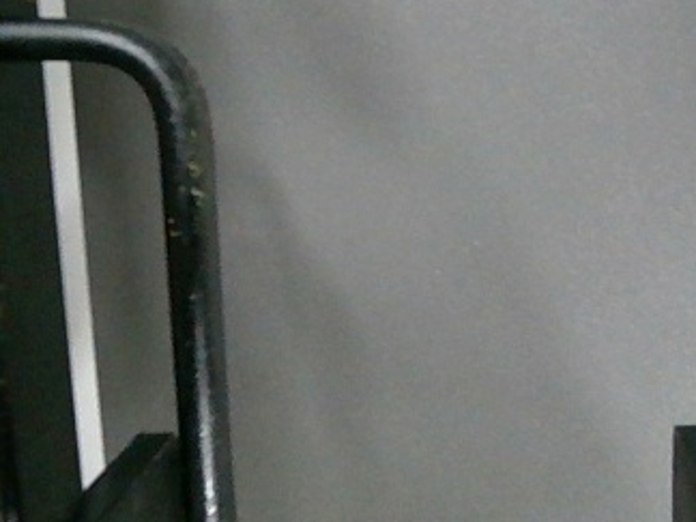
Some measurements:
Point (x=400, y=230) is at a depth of 28.7 centimeters.
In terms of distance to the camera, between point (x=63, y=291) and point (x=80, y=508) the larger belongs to point (x=63, y=291).
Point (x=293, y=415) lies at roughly 30.9 centimeters from the camera.
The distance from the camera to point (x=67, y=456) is 16.9 centimeters.
